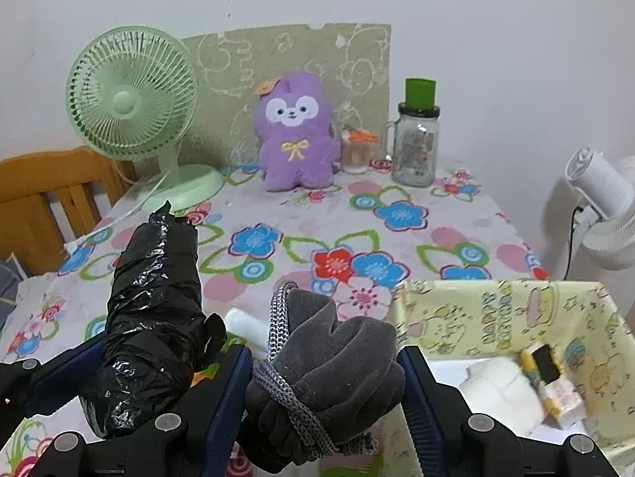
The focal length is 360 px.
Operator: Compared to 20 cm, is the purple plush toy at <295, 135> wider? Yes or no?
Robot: No
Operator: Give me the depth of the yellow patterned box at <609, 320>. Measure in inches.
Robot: Depth: 8.7 in.
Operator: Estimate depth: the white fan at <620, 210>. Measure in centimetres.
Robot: Looks like 55.7 cm.
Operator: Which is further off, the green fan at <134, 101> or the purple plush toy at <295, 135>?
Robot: The purple plush toy is farther.
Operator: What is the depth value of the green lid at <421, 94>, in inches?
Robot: The camera is 20.1 in from the green lid at <421, 94>.
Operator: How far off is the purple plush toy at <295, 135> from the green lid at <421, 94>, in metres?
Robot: roughly 0.219 m
